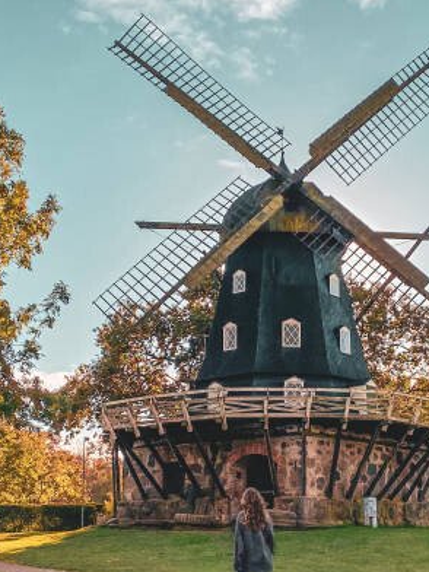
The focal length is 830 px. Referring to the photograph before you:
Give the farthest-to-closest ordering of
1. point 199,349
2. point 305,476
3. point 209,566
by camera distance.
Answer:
point 199,349 → point 305,476 → point 209,566

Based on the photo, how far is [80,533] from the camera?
30.0 m

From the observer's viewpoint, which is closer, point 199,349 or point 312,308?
point 312,308

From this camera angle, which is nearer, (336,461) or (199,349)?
(336,461)

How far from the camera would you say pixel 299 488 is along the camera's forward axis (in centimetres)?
2713

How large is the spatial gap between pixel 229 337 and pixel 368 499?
24.9ft

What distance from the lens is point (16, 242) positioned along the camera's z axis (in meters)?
23.0

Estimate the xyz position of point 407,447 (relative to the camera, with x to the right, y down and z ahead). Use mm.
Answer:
(6957, 5804, 30426)

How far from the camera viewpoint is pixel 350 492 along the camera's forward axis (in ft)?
91.2

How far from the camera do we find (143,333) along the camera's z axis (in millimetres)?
39676

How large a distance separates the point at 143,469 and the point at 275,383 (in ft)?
18.7

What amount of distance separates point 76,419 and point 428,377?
55.8ft

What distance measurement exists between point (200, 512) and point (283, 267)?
9.25 meters

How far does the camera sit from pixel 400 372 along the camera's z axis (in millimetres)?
40578

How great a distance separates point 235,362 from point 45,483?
85.4ft

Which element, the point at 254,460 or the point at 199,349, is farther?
the point at 199,349

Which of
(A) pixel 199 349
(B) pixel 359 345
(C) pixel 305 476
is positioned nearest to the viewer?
(C) pixel 305 476

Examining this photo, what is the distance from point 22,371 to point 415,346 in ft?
76.3

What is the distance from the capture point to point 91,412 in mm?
40254

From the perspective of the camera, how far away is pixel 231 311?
103 ft

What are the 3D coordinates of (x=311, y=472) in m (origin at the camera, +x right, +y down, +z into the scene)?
(3.13, 6.01, 27.23)

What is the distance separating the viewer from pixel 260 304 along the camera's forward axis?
30.4 m

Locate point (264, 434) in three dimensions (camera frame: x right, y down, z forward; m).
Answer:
(1.60, 4.72, 26.79)
